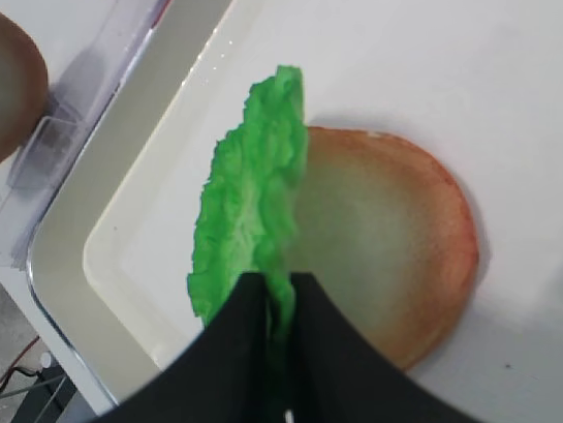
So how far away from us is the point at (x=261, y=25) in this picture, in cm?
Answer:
22 cm
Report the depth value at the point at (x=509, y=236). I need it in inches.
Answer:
7 in
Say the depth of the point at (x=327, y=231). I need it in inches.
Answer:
7 in
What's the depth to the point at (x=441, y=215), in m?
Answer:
0.17 m
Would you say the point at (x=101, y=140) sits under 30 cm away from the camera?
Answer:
yep
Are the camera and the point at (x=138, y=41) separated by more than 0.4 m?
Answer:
nope
